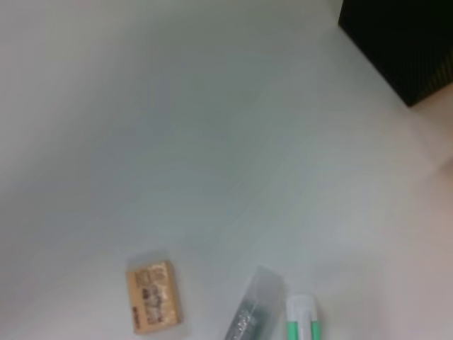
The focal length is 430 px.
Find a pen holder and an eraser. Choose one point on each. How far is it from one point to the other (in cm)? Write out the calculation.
Pen holder: pixel (404, 42), depth ≈ 21.9 cm
Eraser: pixel (153, 297), depth ≈ 21.4 cm
Difference across the image ≈ 18.0 cm
Depth difference = 21.9 − 21.4 = 0.5 cm
Straight-line distance = √(difference across the image² + depth difference²) = √(18.0² + 0.5²) = 18.0 cm
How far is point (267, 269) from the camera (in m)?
0.222
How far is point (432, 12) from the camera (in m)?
0.190
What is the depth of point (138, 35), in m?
0.271
